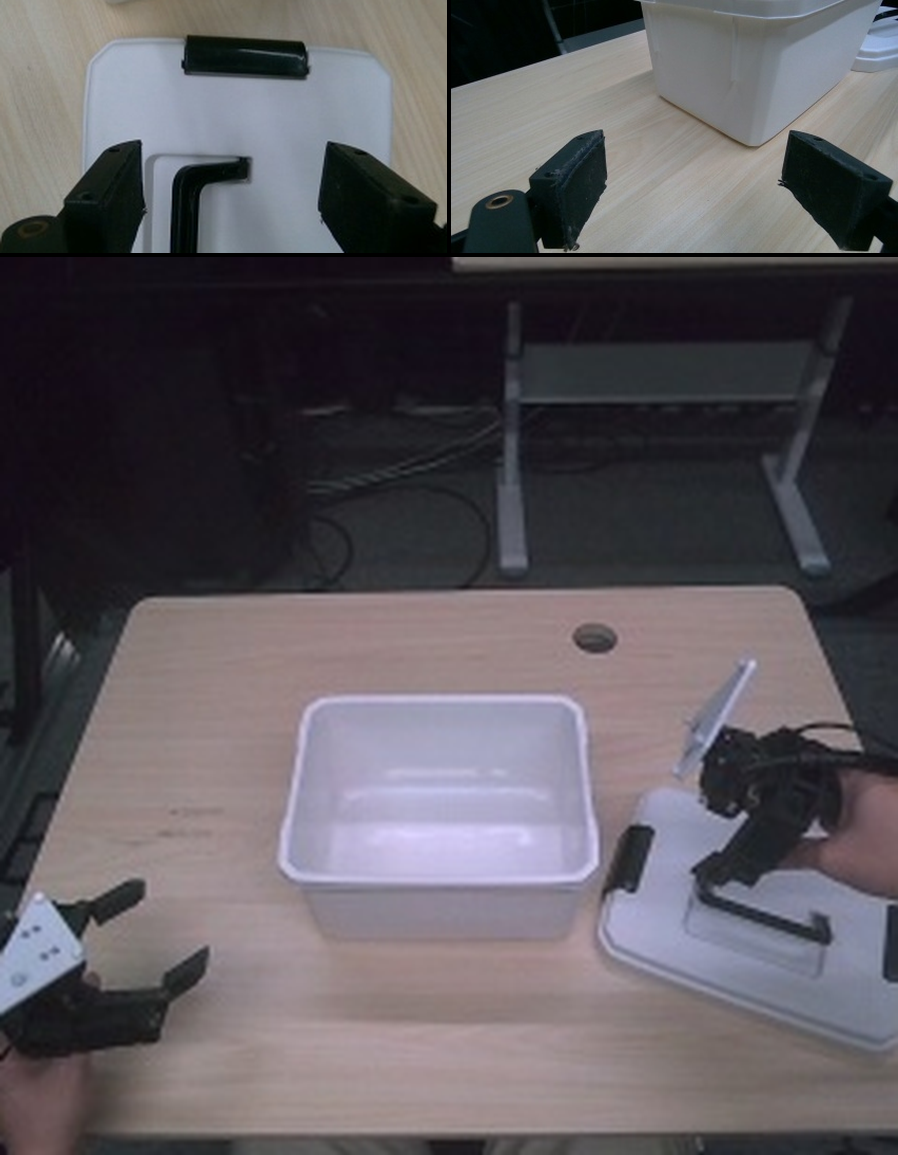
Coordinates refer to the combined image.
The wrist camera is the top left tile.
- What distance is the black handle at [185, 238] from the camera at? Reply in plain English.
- Along the camera's viewing axis, the black handle at [185, 238] is 16.1 centimeters out.
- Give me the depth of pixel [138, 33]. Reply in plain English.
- In this image, the depth of pixel [138, 33] is roughly 20.5 centimeters.
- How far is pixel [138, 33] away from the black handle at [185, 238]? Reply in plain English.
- The distance separating pixel [138, 33] and the black handle at [185, 238] is roughly 12.6 centimeters.
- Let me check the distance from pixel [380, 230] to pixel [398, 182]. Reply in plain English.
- Taking depth into account, pixel [380, 230] and pixel [398, 182] are 1.2 centimeters apart.
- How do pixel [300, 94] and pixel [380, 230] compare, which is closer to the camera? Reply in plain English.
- Of pixel [300, 94] and pixel [380, 230], the shallower in depth is pixel [380, 230].
